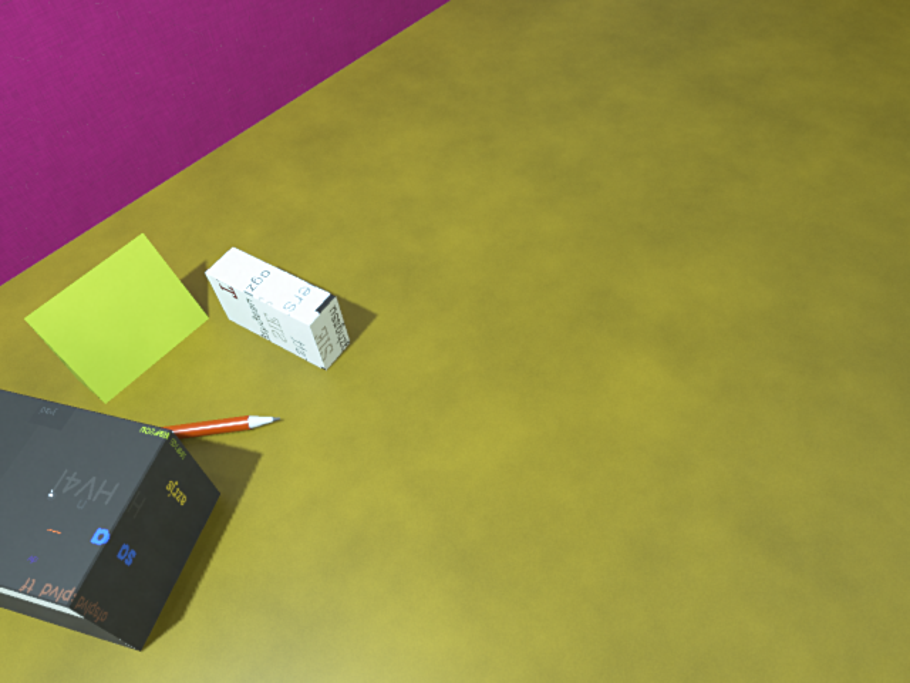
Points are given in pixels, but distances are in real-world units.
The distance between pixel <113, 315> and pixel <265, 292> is 91 millimetres.
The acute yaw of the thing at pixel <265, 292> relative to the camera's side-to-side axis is 32 degrees.
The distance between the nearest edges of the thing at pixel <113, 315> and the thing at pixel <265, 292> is 13 millimetres.
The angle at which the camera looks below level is 53 degrees.
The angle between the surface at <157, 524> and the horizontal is 90 degrees.
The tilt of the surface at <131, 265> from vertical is 26 degrees.
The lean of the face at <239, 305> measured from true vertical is 0 degrees.
